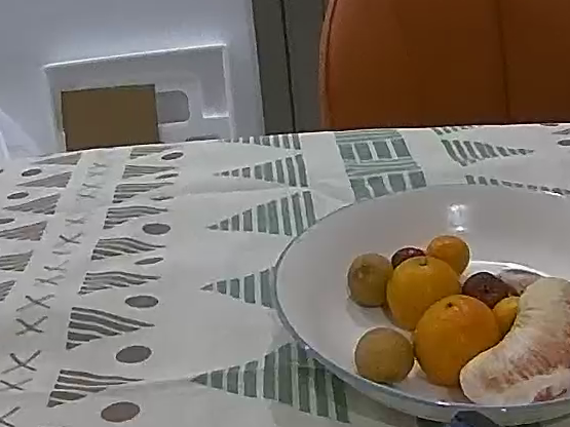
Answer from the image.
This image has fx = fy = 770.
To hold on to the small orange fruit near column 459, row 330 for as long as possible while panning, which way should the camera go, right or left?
Right.
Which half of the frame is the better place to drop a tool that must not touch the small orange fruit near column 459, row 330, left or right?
Left.
